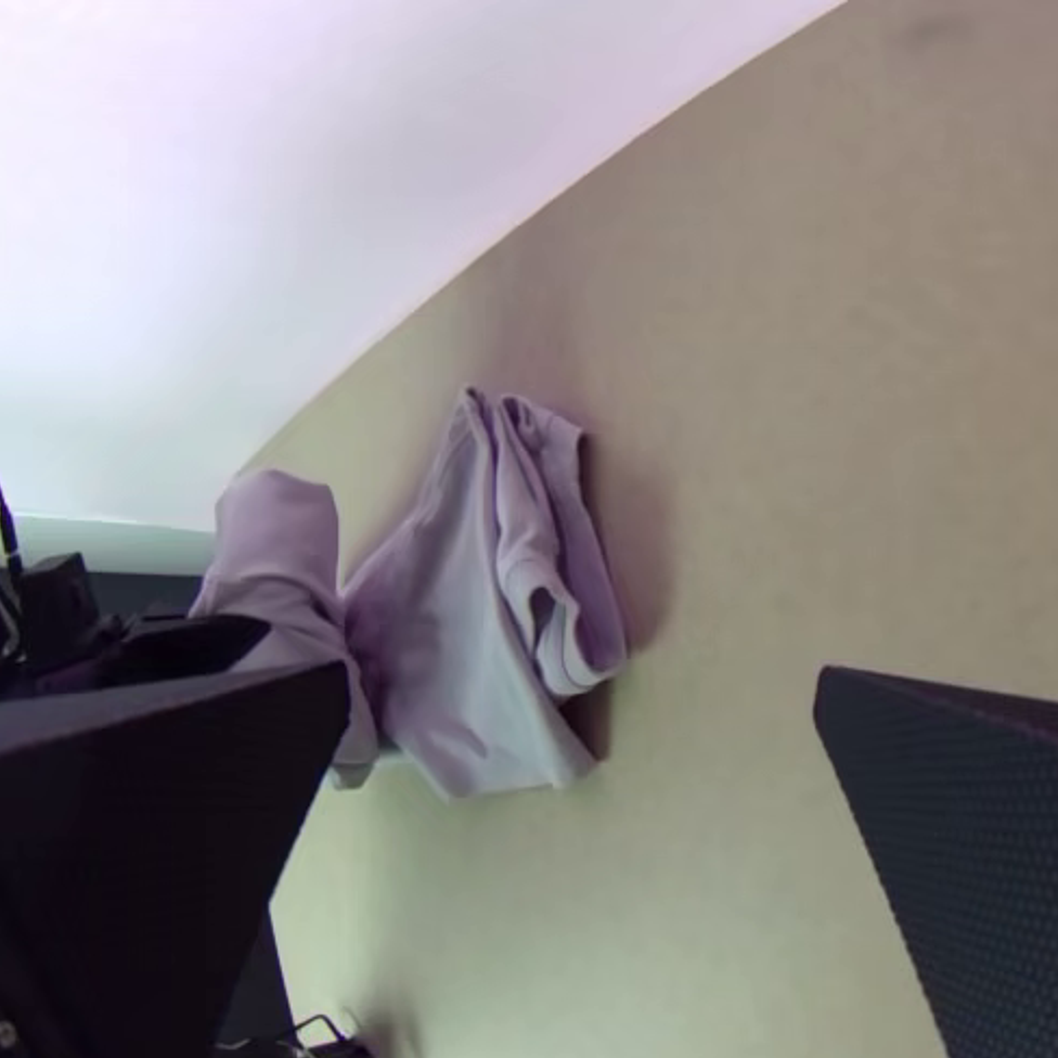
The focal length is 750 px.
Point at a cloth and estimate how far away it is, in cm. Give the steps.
Position in the image: (482, 623)
Edges: (442, 436), (517, 788)
Apparent span = √((517 - 442)² + (788 - 436)²) = 360 px
True span ≈ 19.9 cm
Depth = focal length · true span / apparent span = 750 · 19.9 / 360 = 41.5 cm
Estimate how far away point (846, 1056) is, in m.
0.228
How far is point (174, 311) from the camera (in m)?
0.510
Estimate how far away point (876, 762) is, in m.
0.088
